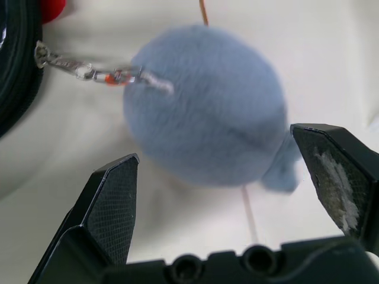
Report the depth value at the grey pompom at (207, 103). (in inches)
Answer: 4.1 inches
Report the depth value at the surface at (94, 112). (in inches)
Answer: 4.7 inches
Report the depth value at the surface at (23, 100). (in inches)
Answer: 4.3 inches
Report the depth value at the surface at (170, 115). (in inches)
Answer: 4.0 inches
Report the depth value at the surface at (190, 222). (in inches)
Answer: 6.0 inches
